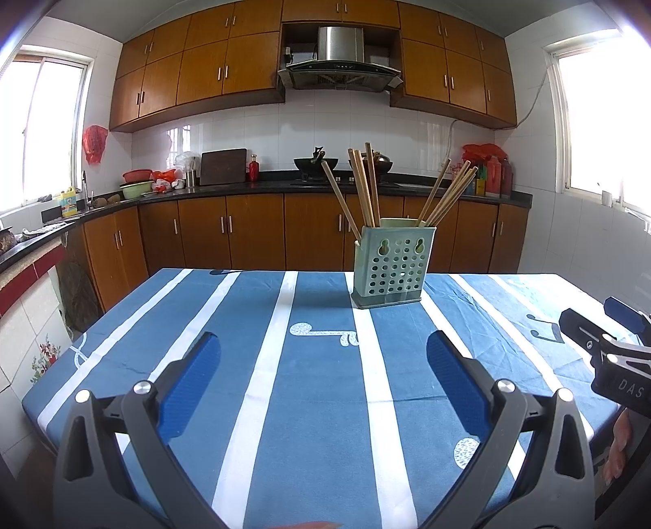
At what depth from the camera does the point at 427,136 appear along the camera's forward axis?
1856 millimetres

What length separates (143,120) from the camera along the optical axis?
1463 millimetres

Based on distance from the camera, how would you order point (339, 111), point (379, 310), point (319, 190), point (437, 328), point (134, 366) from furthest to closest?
1. point (339, 111)
2. point (319, 190)
3. point (379, 310)
4. point (437, 328)
5. point (134, 366)

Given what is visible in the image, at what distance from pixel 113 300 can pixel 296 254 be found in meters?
1.33

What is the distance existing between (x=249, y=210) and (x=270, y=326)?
128.4 cm

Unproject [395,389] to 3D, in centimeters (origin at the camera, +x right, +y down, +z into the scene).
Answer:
(8.0, 14.1, 25.2)

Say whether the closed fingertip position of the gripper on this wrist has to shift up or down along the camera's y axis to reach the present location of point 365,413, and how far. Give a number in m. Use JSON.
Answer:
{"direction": "down", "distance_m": 0.116}

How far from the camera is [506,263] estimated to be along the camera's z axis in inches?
65.69

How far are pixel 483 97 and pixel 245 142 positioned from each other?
2.06 meters

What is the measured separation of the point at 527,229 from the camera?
5.079ft

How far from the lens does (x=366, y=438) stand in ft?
0.63

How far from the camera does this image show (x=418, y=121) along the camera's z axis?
1.81 meters

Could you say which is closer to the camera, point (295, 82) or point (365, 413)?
point (365, 413)

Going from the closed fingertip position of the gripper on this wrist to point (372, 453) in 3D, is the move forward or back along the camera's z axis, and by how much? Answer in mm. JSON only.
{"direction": "forward", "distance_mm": 46}

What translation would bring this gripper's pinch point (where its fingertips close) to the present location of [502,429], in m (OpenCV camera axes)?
(0.049, 0.011, -0.086)

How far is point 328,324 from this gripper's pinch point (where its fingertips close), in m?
0.26

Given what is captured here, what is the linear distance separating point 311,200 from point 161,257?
1.21m

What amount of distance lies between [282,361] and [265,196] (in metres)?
1.34

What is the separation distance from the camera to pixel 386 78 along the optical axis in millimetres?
1406

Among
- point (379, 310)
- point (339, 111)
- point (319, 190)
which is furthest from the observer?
point (339, 111)

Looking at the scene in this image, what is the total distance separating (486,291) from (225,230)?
1507mm

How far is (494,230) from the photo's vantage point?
156.9 cm

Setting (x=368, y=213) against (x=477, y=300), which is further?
(x=477, y=300)

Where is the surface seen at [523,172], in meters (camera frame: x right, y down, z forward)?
(1.689, -0.792, 1.518)

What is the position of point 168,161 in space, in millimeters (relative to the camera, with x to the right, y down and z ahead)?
(-1477, -981, 1872)

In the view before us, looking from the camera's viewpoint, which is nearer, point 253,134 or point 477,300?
point 477,300

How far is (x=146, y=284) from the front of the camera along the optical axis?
468mm
